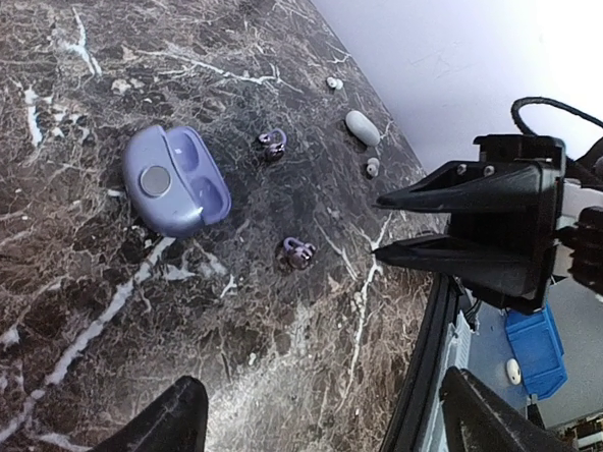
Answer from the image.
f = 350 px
Q: How far are the gripper fingertips from the pale oval case at (x=362, y=126)?
A) 0.222 m
B) 0.423 m
C) 0.117 m
A: B)
Q: tool tip to the open purple charging case at (x=173, y=179), distance please
A) 0.193 m
B) 0.126 m
C) 0.295 m
A: B)
